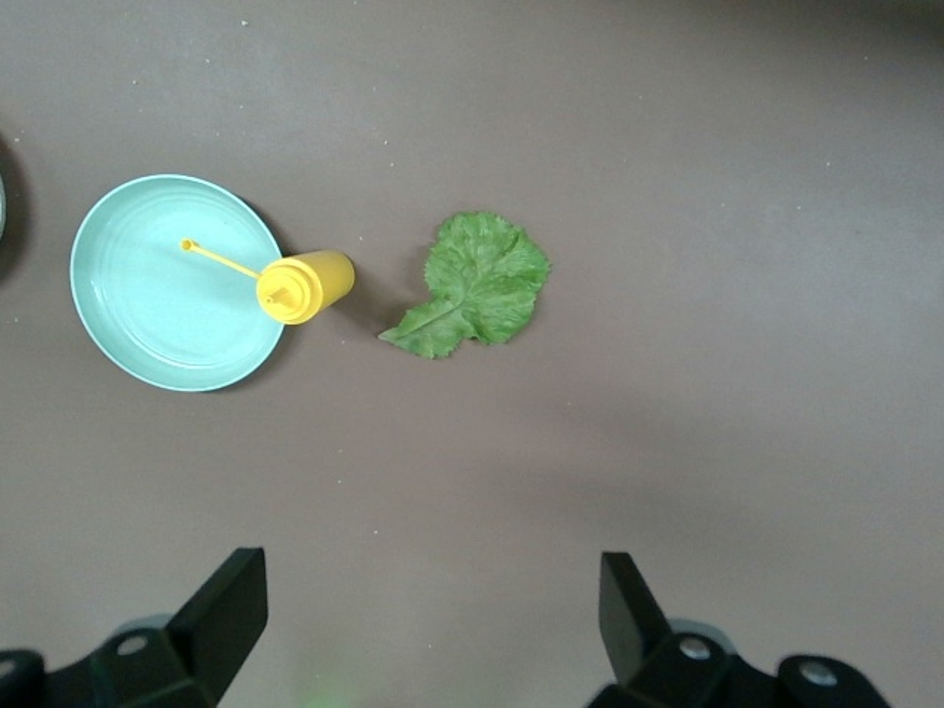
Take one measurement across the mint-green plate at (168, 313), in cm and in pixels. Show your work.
True size ≈ 19.6 cm
Edge pixels: (171, 175), (180, 389)
Apparent size = √((180 − 171)² + (389 − 175)²) = 214 px
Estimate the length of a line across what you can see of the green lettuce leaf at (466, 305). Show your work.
True size ≈ 14.6 cm
Edge pixels: (437, 358), (512, 224)
Apparent size = √((512 − 437)² + (358 − 224)²) = 154 px
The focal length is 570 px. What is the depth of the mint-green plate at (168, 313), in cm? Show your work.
Distance from the camera = focal length × true size / apparent size = 570 × 19.6 / 214 = 52.2 cm
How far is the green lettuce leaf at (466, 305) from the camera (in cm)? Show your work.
Distance from the camera = focal length × true size / apparent size = 570 × 14.6 / 154 = 54.0 cm
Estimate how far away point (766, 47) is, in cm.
50.5
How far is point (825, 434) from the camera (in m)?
0.586
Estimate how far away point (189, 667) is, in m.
0.111
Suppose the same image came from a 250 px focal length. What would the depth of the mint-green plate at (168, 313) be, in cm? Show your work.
Distance from the camera = focal length × true size / apparent size = 250 × 19.6 / 214 = 22.9 cm
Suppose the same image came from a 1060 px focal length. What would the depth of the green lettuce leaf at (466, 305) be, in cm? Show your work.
Distance from the camera = focal length × true size / apparent size = 1060 × 14.6 / 154 = 100.5 cm
